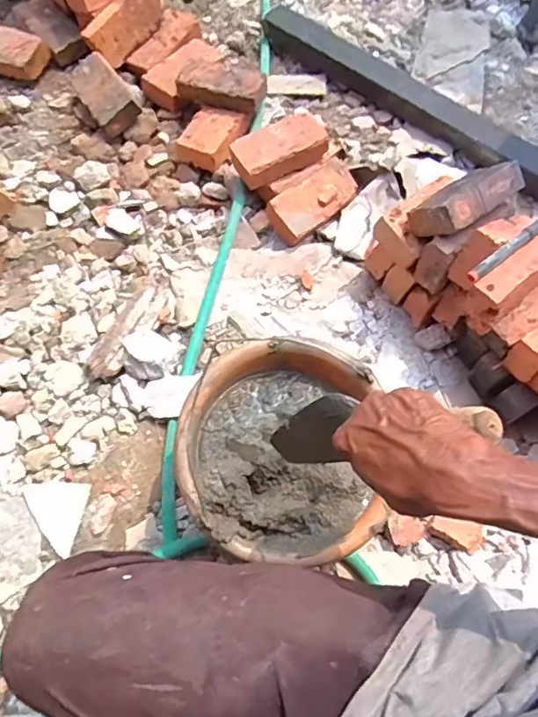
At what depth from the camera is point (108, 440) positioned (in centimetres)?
73.8

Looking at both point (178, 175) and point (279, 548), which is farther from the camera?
point (178, 175)

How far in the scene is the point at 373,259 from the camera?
0.845m

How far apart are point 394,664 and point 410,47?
1.252 meters

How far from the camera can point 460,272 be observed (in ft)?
2.318

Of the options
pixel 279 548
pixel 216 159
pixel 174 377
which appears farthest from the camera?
pixel 216 159

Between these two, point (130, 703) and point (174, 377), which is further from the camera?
point (174, 377)

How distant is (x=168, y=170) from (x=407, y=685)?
891 millimetres

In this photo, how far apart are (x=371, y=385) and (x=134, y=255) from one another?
1.616ft

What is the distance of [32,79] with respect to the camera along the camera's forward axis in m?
1.052

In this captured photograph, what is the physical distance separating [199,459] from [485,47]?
1.138 meters

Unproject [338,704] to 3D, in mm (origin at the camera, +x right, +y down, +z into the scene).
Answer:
(49, 241, 365)

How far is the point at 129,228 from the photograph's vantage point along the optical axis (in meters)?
0.905

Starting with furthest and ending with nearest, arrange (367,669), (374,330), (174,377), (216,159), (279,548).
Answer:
(216,159) > (374,330) > (174,377) > (279,548) > (367,669)

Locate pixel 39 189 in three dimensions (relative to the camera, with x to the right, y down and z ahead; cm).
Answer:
(-40.4, -29.9, 92.6)

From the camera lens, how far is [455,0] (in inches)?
49.99

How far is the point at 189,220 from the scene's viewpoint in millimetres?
935

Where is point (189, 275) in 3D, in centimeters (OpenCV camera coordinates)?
(-13.1, -13.7, 86.3)

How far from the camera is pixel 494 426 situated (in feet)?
1.200

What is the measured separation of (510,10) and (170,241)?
1.055m

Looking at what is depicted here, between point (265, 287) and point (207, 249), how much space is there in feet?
0.388

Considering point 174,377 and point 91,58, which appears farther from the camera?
point 91,58

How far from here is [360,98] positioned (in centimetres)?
108.7
